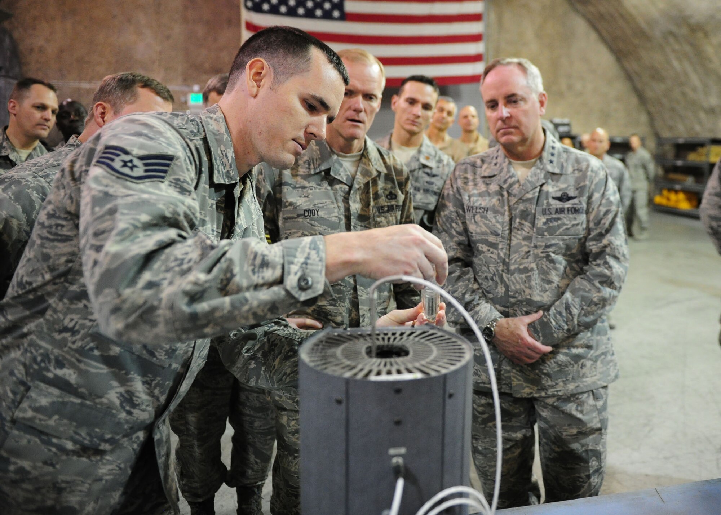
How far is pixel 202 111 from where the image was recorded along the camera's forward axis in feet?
3.82

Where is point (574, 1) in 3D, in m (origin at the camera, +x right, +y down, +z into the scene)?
(4.57, -5.47, 11.38)

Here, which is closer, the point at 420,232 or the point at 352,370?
the point at 352,370

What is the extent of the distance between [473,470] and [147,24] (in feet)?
22.9

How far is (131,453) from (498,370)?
132 cm

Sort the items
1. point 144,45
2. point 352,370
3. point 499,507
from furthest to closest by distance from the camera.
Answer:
point 144,45 → point 499,507 → point 352,370

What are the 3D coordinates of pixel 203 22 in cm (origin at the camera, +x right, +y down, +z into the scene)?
(-218, -326, 739)

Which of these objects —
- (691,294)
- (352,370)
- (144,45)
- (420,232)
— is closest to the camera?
(352,370)

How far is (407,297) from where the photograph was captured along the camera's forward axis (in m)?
2.21

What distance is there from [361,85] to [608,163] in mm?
5257

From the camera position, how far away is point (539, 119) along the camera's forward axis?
2064 millimetres

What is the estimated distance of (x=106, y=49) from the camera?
6.94 meters

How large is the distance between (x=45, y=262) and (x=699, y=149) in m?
12.7

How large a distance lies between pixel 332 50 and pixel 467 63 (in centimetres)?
531

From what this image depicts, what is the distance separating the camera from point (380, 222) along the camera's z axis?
210 cm

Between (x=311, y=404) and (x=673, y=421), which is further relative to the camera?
(x=673, y=421)

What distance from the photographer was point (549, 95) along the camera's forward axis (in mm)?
11711

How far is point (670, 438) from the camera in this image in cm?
282

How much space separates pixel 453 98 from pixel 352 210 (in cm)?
603

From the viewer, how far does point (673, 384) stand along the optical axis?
344cm

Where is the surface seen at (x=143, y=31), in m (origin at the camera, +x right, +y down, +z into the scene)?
(-2.89, -3.01, 7.08)

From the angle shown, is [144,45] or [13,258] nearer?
[13,258]

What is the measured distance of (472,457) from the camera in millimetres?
2686
